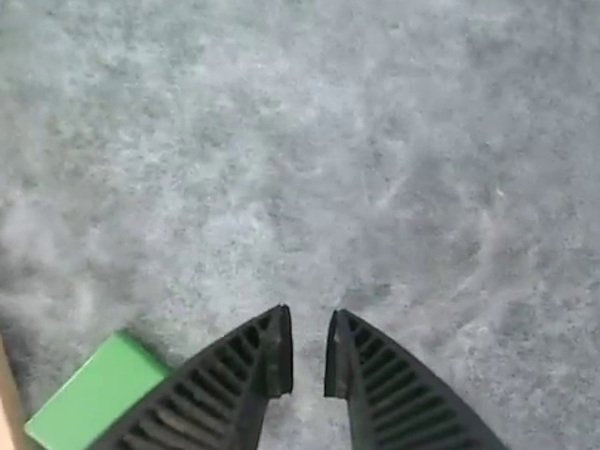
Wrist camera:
1. How much is the distance from pixel (444, 219) to pixel (203, 345), in cm? No need to be exact.
8 centimetres.
2. what's the real distance pixel (10, 182) to pixel (219, 380)
(Unit: cm) No need to be exact.
10 centimetres.
3. Less than 9 centimetres from the camera: is that where pixel (203, 345) is?
No.
4. So how far away from us is pixel (24, 316) in this picture, in cm? No need to be exact.
17 centimetres.
5. What depth does the camera see pixel (596, 340) at, in cm? No need to be exact.
17 centimetres.
6. Which of pixel (219, 380) and pixel (10, 182) is at the front, depth-wise?
Pixel (219, 380).
7. does the camera sit more than 20 centimetres from pixel (444, 219)
No.
8. Camera distance of pixel (351, 67), in cm? No need to be exact.
17 centimetres.
